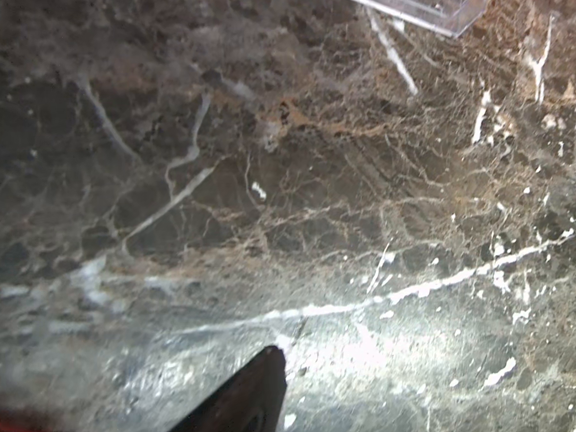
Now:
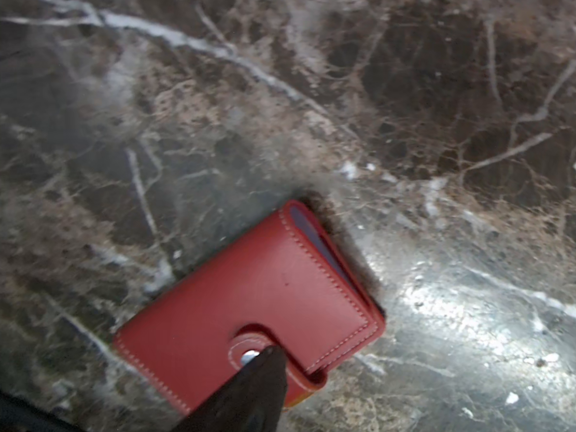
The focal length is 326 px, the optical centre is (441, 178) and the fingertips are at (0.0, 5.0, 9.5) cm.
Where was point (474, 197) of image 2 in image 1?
[151, 260]
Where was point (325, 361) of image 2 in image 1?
out of view
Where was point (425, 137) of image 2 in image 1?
[48, 226]
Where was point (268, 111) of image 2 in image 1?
out of view
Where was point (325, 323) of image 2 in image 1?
out of view
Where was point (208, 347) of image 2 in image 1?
out of view
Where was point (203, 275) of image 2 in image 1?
out of view
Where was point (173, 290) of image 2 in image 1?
out of view
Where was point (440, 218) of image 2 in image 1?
[116, 300]
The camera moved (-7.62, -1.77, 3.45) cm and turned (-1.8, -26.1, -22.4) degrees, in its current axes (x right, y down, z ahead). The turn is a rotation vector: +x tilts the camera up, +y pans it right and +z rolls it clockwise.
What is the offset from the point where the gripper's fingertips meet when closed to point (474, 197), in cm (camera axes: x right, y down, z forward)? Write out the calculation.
In image 1: (151, 260)
Lens distortion: small
Corrected for the turn = (151, 260) rotated by (1.8, 26.1, 22.4) degrees = (343, 167)
Disparity in x = 343 − 474 = -131 px
Pixels from centre = 343 − 441 = -98 px
Depth = (focal length × move right − pixels from centre × move ahead) ÷ disparity = (326 × (-7.62) − (-98) × 3.45) ÷ (-131) = (-2484.12 − (-338.1)) ÷ (-131) = -2146.02 ÷ (-131) = 16.4 cm
Right of the camera = (x − centre x) × depth ÷ focal length = (474 − 441) × 16.4 ÷ 326 = 1.7 cm
Down from the camera = (y − centre y) × depth ÷ focal length = (197 − 178) × 16.4 ÷ 326 = 1.0 cm
Offset = (right, down, depth) − fingertips = (1.7, 1.0, 16.4) − (0.0, 5.0, 9.5) = (1.7, -4.0, 6.9) cm
If I closed now, would that point be between the fingertips? no
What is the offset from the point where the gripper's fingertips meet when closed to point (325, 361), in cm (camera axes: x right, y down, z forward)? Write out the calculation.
In image 1: out of view, so can't triangulate
Estimated depth ≈ 16.1 cm
Right of the camera ≈ -5.7 cm
Down from the camera ≈ 8.5 cm
Offset = (right, down, depth) − fingertips = (-5.7, 8.5, 16.1) − (0.0, 5.0, 9.5) = (-5.7, 3.5, 6.6) cm
If I closed now, would that point be between the fingertips? no
